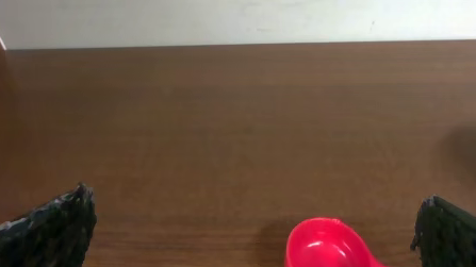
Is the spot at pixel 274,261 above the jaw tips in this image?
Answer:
no
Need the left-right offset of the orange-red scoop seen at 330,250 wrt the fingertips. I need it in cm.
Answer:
right: 5.1 cm
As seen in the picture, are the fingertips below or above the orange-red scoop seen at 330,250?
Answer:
above
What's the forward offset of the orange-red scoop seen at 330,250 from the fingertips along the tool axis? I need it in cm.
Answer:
10.4 cm
